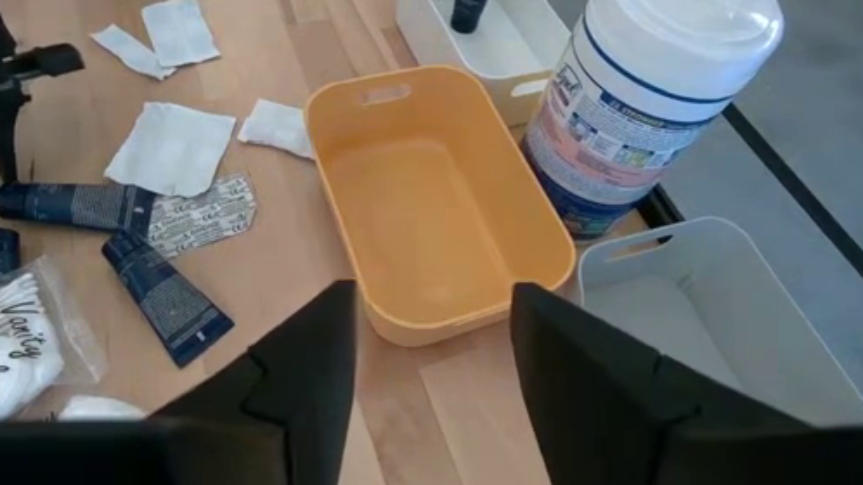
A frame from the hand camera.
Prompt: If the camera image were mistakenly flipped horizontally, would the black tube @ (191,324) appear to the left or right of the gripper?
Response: Right

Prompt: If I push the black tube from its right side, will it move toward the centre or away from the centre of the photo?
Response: Away from the centre

